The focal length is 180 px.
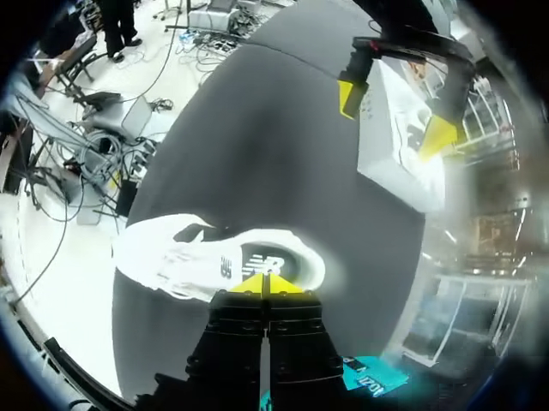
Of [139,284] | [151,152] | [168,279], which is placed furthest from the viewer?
[151,152]

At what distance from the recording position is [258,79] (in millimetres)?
319

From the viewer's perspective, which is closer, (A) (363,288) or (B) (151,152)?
(A) (363,288)

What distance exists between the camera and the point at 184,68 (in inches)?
40.09

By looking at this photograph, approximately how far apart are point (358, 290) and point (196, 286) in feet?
1.070

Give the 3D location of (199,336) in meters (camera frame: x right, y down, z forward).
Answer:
(-0.120, 0.224, 0.239)

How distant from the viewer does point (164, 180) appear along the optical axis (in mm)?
256

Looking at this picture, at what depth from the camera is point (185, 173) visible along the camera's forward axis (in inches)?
10.47

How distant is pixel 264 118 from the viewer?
310 mm

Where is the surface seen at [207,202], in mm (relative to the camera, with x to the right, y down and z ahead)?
(-95, -8, 270)

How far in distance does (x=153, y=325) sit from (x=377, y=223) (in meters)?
0.494

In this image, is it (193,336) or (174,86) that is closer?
(193,336)

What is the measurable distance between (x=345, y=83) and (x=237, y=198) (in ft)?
0.725

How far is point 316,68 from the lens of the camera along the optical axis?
366mm

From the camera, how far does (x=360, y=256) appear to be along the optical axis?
33.3cm

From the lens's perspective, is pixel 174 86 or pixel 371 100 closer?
pixel 371 100

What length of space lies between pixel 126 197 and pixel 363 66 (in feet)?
3.514

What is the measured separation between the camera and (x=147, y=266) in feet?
0.556

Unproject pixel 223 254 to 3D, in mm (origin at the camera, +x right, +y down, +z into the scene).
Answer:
(-46, 48, 176)

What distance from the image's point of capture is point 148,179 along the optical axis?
0.816 ft

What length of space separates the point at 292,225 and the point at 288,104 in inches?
9.53

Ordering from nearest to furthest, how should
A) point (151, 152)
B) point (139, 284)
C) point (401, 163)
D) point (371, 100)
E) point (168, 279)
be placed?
point (168, 279)
point (139, 284)
point (401, 163)
point (371, 100)
point (151, 152)

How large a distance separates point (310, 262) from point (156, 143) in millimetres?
982
